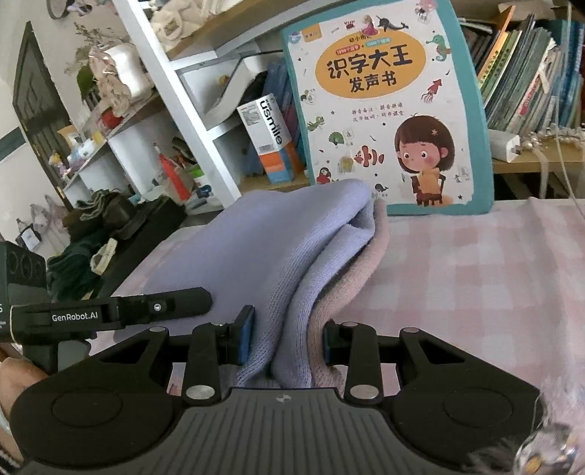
Between the spot at (59,127) and the spot at (396,90), the object deeper in the scene is the spot at (59,127).
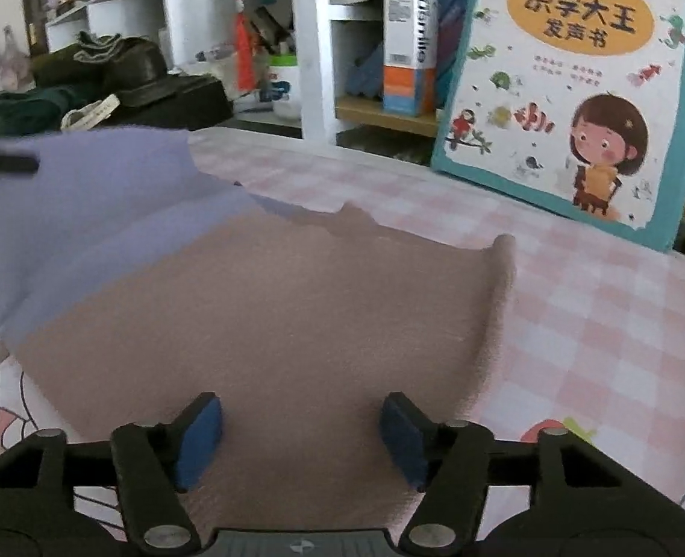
Between the spot at (600,243) and the spot at (239,123), the object deeper in the scene is the spot at (239,123).
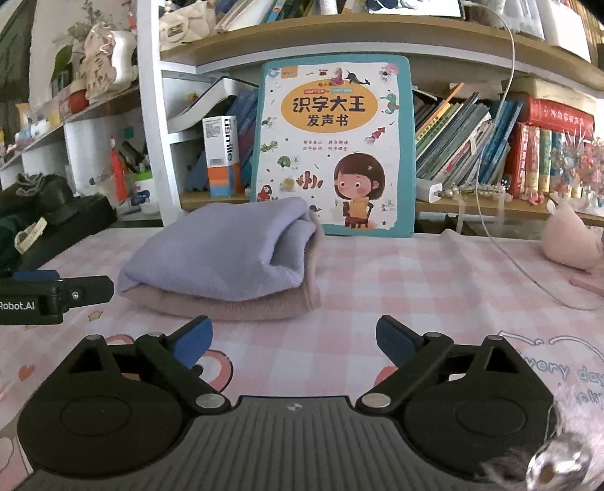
Between the spot at (226,249) and the spot at (207,35), the object deeper in the scene is the spot at (207,35).
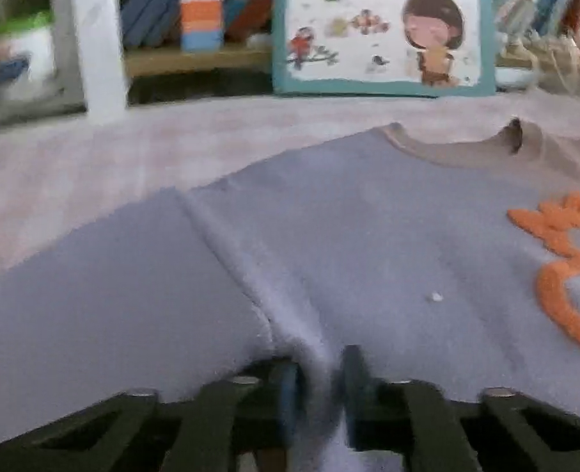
Between the spot at (496,182) and the spot at (416,438), the object deeper in the scene is the spot at (496,182).
